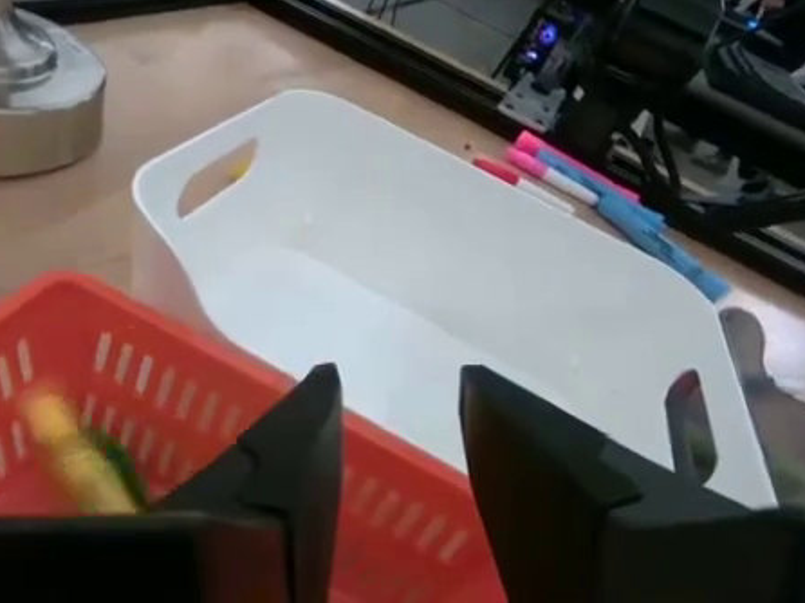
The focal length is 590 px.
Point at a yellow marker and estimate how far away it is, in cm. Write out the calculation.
Pixel: (82, 470)
Edges: (53, 473), (91, 446)
Span in the image = √((91 - 53)² + (473 - 446)²) = 47 px
Actual span ≈ 1.3 cm
Depth = focal length · actual span / span in the image = 590 · 1.3 / 47 = 16.3 cm
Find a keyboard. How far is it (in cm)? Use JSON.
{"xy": [748, 78], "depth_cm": 76.2}
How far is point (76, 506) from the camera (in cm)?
15.8
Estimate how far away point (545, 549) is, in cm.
7.2
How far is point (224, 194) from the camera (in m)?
0.22
